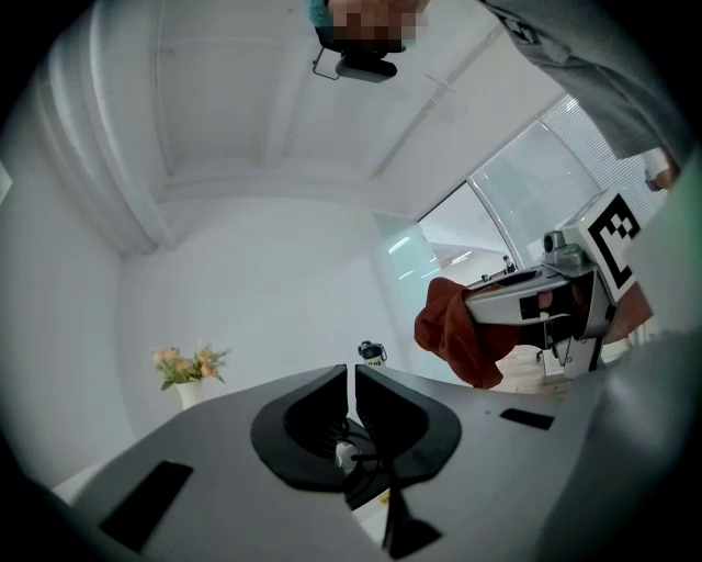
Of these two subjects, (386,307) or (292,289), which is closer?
(292,289)

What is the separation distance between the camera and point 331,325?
122.8 centimetres

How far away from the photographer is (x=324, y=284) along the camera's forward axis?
131.5 centimetres

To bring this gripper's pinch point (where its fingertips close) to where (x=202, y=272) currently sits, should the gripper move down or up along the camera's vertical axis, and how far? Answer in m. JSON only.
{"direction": "up", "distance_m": 0.130}

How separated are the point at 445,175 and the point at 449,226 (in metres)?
0.692

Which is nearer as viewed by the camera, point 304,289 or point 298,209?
point 304,289

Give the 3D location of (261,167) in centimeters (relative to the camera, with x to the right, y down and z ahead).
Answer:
(-99.5, -132.8, 153.8)

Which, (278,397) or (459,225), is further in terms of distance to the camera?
(459,225)

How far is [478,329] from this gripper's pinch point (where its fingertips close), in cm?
12.2

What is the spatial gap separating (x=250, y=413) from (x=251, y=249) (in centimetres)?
134.7

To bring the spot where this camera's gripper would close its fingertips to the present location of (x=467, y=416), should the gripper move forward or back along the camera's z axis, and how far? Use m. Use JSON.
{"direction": "back", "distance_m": 0.065}

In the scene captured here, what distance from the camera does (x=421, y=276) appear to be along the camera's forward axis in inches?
74.87

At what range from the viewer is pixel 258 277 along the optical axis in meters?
1.108

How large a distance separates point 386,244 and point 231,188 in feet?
5.586

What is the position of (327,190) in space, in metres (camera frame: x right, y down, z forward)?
(-0.251, -1.087, 1.776)

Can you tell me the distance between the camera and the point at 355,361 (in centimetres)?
120.1

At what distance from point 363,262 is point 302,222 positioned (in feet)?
2.248

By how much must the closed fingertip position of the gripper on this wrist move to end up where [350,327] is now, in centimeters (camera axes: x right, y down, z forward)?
(0.3, 29.6, 117.7)

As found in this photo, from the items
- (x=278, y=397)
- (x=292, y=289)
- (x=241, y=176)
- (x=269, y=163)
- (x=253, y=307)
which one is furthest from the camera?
(x=269, y=163)

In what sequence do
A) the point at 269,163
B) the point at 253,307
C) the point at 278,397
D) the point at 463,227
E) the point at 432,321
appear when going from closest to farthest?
the point at 278,397 < the point at 432,321 < the point at 253,307 < the point at 269,163 < the point at 463,227

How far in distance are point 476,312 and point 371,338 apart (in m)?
1.274

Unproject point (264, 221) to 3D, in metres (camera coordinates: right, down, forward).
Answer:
(-0.716, -0.533, 1.279)

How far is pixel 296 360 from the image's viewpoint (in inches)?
40.56

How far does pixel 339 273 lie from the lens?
141.1 cm

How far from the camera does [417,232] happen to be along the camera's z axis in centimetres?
219.2

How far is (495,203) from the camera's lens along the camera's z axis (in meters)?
1.361

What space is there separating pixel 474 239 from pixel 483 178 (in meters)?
0.791
